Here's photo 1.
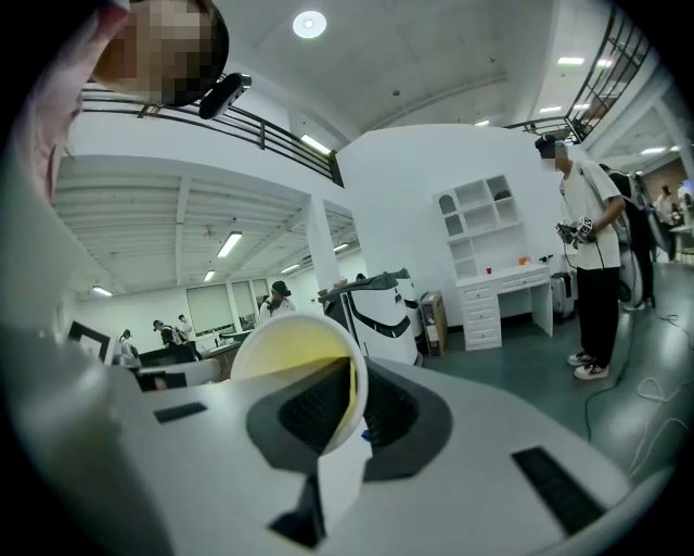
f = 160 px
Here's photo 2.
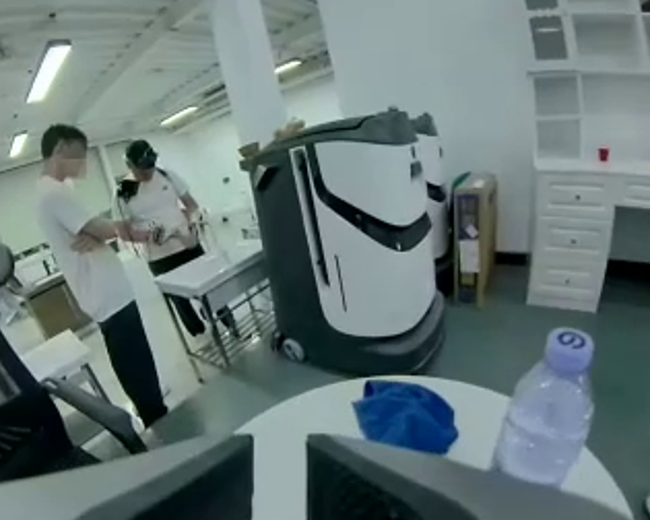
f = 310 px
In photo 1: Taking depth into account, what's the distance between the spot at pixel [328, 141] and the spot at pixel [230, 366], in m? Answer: roughly 6.11 meters
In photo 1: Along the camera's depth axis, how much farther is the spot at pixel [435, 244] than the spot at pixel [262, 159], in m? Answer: Looks like 0.58 meters.
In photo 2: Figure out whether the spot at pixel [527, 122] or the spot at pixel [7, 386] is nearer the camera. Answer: The spot at pixel [7, 386], by the look of it.
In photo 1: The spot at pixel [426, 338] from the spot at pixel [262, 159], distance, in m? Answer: About 2.71 meters, straight-line.
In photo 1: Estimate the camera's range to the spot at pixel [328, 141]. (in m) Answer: Somewhere near 4.02 meters.
